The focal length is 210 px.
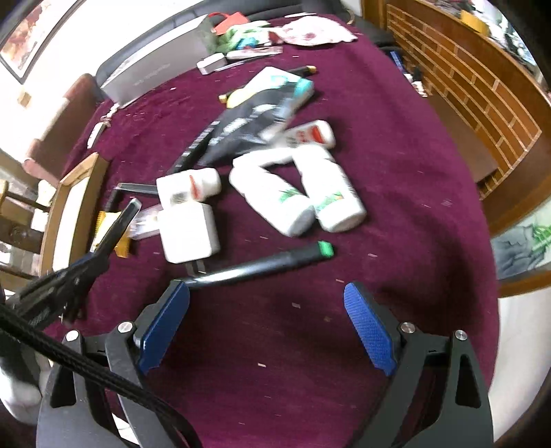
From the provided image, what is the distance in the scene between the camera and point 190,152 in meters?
0.235

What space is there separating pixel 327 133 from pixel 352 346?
0.623 feet

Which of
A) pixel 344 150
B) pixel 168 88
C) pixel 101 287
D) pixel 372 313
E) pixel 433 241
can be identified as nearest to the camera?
pixel 372 313

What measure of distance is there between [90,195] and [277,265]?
1.126 ft

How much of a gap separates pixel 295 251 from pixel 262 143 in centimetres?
10.2

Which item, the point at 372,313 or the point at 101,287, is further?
the point at 101,287

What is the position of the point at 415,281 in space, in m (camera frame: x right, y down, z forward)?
(0.123, 0.045, 0.141)

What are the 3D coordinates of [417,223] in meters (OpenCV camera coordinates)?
(0.133, -0.003, 0.155)

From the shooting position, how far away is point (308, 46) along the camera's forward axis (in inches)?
11.30

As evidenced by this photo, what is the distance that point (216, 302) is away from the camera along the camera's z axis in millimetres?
182

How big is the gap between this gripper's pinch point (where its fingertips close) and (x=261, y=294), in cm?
5.0

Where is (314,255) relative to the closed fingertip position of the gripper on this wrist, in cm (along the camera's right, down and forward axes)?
(3.6, -1.4, 3.3)

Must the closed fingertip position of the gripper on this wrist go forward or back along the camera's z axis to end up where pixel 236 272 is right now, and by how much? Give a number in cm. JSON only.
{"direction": "forward", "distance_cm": 4.5}

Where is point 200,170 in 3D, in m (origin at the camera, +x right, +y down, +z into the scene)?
(-0.065, -0.056, 0.198)

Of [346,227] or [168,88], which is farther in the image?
[168,88]

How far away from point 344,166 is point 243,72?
265 millimetres

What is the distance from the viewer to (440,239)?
0.142 m

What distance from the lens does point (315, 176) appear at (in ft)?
0.554

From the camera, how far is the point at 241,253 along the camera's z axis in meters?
0.192

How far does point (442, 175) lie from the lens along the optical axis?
15.7 centimetres

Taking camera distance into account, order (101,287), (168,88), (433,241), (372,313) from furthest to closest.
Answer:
1. (168,88)
2. (101,287)
3. (433,241)
4. (372,313)

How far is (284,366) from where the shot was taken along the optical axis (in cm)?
14.8

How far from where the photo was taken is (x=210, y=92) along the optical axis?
302 millimetres

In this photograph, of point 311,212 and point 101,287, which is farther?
point 101,287

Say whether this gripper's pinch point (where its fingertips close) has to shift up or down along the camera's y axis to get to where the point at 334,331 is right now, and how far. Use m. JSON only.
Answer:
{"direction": "down", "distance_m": 0.047}

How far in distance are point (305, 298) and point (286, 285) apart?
0.063 ft

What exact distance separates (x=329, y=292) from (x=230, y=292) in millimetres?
85
